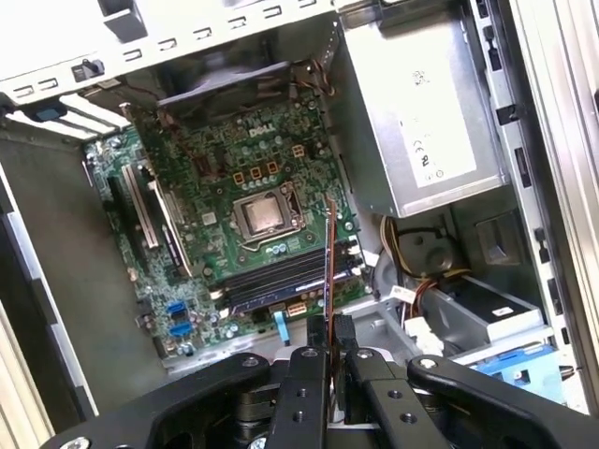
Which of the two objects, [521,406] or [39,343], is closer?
[521,406]

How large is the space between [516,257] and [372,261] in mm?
161

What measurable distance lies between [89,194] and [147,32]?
17.6 centimetres

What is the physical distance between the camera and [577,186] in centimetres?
23.4

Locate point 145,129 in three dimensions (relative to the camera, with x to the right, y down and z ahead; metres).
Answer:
(-0.138, -0.088, 0.328)

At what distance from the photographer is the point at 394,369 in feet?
0.38

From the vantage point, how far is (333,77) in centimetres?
30.4

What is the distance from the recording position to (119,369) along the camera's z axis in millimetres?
325

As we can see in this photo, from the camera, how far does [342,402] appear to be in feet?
0.40

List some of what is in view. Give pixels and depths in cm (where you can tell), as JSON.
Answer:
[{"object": "socket", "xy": [262, 212], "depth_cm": 38.6}, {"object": "stick", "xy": [330, 261]}]

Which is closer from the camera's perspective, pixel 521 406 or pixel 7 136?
pixel 521 406

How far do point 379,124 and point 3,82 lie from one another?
23.2 centimetres

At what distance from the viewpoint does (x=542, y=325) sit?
0.852ft

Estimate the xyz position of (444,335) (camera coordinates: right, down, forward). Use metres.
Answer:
(0.143, 0.106, 0.365)

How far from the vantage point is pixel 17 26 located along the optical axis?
14.74 inches

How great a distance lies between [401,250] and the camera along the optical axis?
40.9 cm

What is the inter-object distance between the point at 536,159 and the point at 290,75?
0.17 m

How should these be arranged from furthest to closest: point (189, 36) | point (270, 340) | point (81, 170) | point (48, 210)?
point (270, 340), point (81, 170), point (48, 210), point (189, 36)
